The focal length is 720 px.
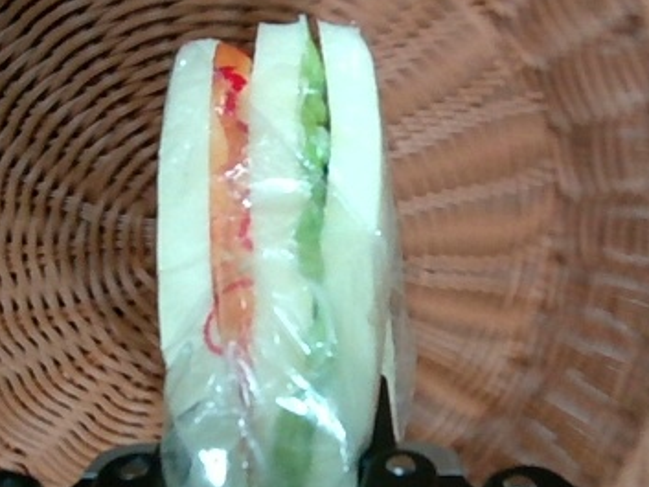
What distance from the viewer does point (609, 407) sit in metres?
0.215

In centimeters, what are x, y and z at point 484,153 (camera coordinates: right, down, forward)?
(5.1, -2.9, 22.3)

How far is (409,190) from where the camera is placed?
22.6cm

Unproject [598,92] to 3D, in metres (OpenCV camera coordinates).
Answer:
(0.079, -0.043, 0.198)

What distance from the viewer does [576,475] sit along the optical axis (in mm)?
219

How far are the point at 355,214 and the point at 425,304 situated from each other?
11.1 centimetres

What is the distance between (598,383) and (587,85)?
9.1 centimetres

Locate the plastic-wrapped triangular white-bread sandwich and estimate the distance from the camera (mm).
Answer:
(273, 278), 126 mm

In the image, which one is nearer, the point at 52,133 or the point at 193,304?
the point at 193,304

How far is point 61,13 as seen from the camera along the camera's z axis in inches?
8.45

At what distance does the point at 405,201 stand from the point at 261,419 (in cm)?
11.9

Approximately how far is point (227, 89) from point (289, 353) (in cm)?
5.1

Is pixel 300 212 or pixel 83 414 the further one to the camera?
pixel 83 414

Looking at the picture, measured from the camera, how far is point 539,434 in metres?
0.232

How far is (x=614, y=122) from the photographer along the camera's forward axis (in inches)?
7.80

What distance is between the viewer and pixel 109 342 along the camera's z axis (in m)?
0.241

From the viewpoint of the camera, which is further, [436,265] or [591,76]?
[436,265]

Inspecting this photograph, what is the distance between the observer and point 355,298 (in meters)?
0.129
